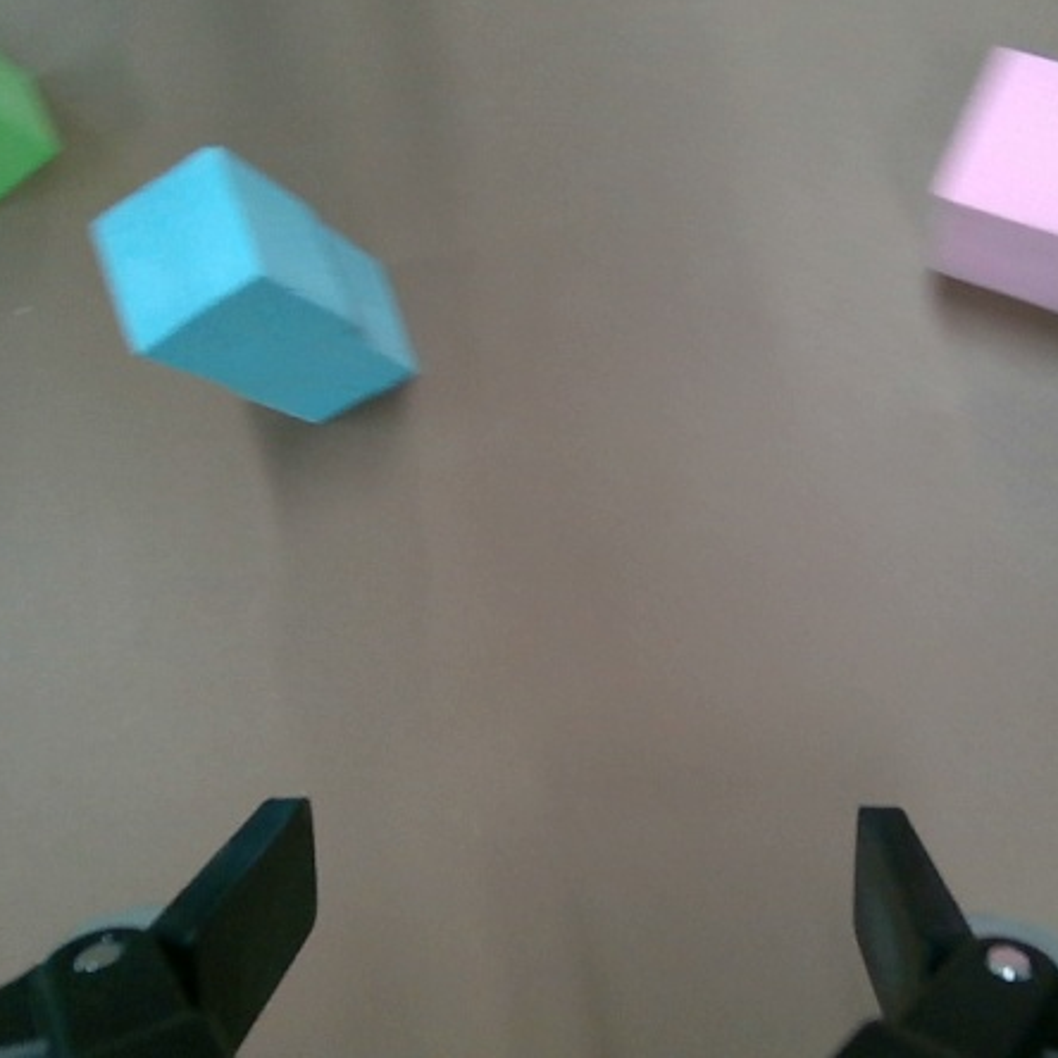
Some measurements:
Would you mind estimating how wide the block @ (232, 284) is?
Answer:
Best guess: 8.6 cm.
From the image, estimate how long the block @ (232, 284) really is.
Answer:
12.7 cm, roughly.
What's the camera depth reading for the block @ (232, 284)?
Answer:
Roughly 33.4 cm.
